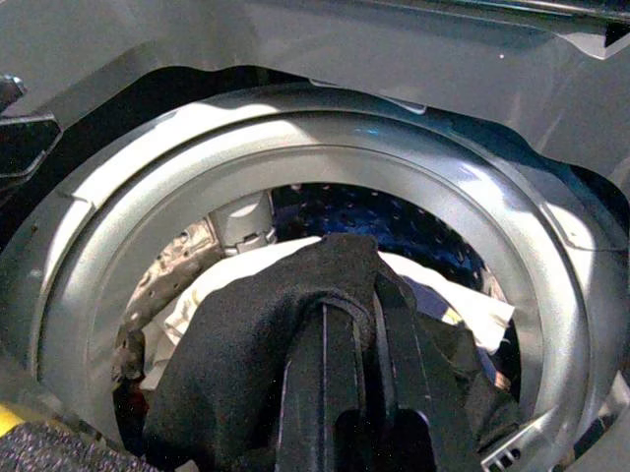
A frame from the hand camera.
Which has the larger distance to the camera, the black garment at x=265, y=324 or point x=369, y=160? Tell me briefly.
It would be point x=369, y=160.

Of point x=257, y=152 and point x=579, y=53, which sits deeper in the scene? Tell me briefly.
Point x=257, y=152 is further.

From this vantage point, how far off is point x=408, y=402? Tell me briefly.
Around 6.6 centimetres.

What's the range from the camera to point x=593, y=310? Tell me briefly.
Somewhere near 30.9 centimetres.

